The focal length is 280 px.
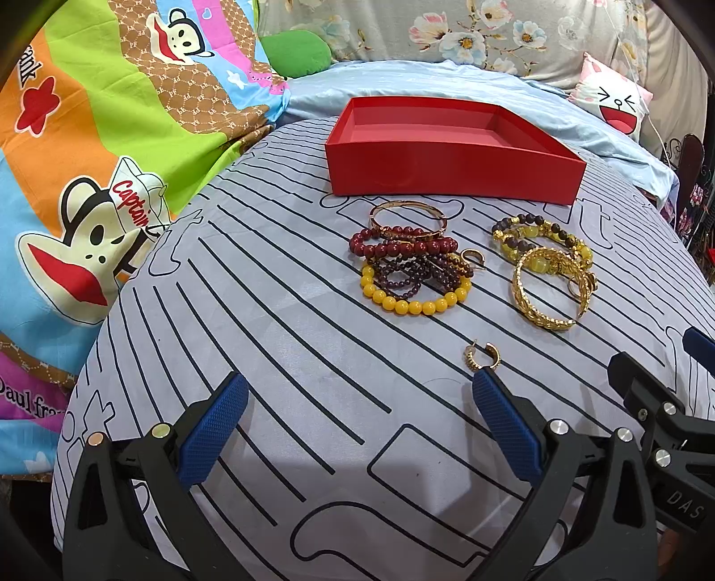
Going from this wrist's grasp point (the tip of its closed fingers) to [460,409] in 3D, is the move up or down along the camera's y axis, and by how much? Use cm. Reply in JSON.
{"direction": "down", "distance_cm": 1.9}

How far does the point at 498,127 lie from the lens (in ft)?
1.096

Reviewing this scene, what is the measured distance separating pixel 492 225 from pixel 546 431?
0.545 ft

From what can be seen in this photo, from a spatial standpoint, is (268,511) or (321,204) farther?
(321,204)

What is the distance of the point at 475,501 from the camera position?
8.1 centimetres

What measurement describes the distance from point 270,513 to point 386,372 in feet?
0.284

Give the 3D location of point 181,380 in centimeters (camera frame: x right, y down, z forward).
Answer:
(-9.9, 5.1, 12.6)

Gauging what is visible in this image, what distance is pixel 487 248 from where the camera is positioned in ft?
0.577

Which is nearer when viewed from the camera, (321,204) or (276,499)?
(276,499)

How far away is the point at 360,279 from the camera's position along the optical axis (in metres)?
0.161

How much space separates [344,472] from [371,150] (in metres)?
0.205

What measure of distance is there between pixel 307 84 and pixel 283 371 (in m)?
0.727

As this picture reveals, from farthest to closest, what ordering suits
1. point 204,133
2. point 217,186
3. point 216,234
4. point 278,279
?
point 204,133, point 217,186, point 216,234, point 278,279

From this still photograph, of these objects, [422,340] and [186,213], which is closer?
[422,340]

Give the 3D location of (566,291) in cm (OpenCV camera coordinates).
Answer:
(14.0, 0.0, 14.6)

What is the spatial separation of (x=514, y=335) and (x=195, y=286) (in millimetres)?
208

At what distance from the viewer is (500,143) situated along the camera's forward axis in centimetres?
31.2

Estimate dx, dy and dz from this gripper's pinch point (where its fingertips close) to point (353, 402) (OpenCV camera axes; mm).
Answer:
(-2, 16, -13)

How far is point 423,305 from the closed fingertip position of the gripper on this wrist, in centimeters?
4.7

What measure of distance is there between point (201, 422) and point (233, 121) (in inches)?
17.92

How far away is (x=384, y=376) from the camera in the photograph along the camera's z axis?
0.409 ft

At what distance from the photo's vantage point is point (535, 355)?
0.121 m

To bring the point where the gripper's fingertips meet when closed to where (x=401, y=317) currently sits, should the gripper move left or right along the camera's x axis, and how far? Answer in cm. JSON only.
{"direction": "right", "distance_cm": 2.4}

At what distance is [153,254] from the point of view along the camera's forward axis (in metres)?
0.202

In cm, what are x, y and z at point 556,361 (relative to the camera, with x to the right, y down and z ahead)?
(10.8, 3.8, 11.7)

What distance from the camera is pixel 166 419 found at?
0.110m

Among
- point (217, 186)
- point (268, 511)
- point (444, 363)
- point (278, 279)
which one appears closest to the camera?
point (268, 511)
